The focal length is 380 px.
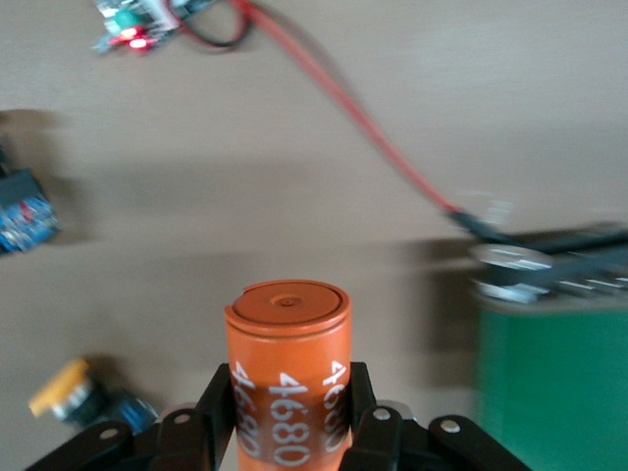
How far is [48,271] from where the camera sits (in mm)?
247

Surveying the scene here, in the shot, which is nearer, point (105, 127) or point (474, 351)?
point (105, 127)

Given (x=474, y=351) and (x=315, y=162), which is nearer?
(x=315, y=162)

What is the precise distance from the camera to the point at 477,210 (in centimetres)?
23.7

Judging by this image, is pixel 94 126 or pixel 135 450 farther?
pixel 94 126

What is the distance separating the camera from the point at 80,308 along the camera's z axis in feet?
0.837

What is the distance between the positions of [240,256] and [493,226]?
6.36 inches

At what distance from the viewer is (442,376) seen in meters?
0.273

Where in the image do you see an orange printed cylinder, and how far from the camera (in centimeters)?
(289,368), 11.8 centimeters

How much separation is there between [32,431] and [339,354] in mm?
294

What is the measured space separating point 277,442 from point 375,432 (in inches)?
1.48

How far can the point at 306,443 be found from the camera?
0.125m

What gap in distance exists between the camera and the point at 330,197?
0.767 ft

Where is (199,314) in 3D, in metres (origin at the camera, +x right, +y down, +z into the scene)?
(-0.079, 0.051, 0.257)

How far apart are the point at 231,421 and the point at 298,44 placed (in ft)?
0.619

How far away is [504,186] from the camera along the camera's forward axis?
9.14 inches

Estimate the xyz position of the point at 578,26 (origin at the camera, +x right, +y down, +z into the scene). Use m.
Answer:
(0.143, -0.116, 0.206)

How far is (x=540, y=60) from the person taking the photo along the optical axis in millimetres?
211
